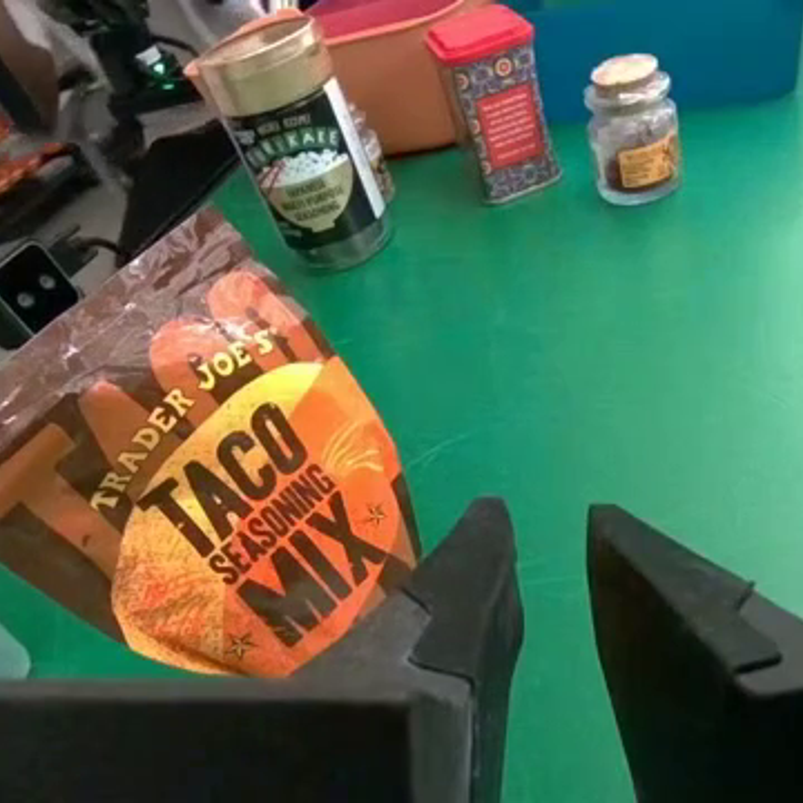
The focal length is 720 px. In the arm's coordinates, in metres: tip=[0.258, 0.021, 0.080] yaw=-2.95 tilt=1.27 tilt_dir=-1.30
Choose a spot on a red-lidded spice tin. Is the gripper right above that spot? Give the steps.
Red-lidded spice tin: at (480, 43)
Going straight down, the gripper lands at: (619, 776)
Error right in the image ≈ -0.012 m
Error up in the image ≈ 0.300 m
Image right, in the arm's axes = (cos(yaw), sin(yaw)) = (cos(-2.95), sin(-2.95)) = (-0.982, -0.190)
Image up, in the arm's axes = (-sin(yaw), cos(yaw)) = (0.190, -0.982)
Move = error right × image right + error up × image up = -0.012 × (-0.982, -0.190) + 0.300 × (0.190, -0.982) = (0.069, -0.292) m
Goal = tip + move = (0.258, 0.021) + (0.069, -0.292) = (0.327, -0.271) m
Distance to move = √(0.069² + (-0.292)²) = 0.300 m
Lined up (within 0.02 m)? 0.300 ≥ 0.02, so no
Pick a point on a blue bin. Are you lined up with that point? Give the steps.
Blue bin: at (723, 43)
Going straight down, the gripper lands at: (619, 776)
Error right in the image ≈ 0.112 m
Error up in the image ≈ 0.344 m
Image right, in the arm's axes = (cos(yaw), sin(yaw)) = (cos(-2.95), sin(-2.95)) = (-0.982, -0.190)
Image up, in the arm's axes = (-sin(yaw), cos(yaw)) = (0.190, -0.982)
Move = error right × image right + error up × image up = 0.112 × (-0.982, -0.190) + 0.344 × (0.190, -0.982) = (-0.045, -0.359) m
Goal = tip + move = (0.258, 0.021) + (-0.045, -0.359) = (0.213, -0.338) m
Distance to move = √((-0.045)² + (-0.359)²) = 0.362 m
Lined up (within 0.02 m)? 0.362 ≥ 0.02, so no
